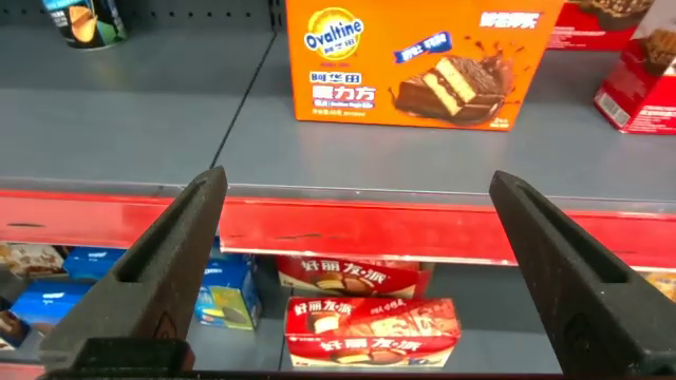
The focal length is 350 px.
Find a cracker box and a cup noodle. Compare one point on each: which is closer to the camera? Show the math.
Cracker box: at (378, 333), depth ≈ 47.0 cm
Cup noodle: at (332, 276), depth ≈ 57.7 cm
Compare the depths: 47.0 < 57.7
Closer: cracker box
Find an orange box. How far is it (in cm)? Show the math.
Location: (424, 62)
Opposite edges: (292, 65), (537, 65)
Size in pixels = 537 − 292 = 245 px
Actual size ≈ 17.6 cm
Depth = focal length × actual size ÷ size in pixels = 350 × 17.6 ÷ 245 = 25.1 cm
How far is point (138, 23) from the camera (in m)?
0.450
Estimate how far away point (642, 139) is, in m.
0.272
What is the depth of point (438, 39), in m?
0.241
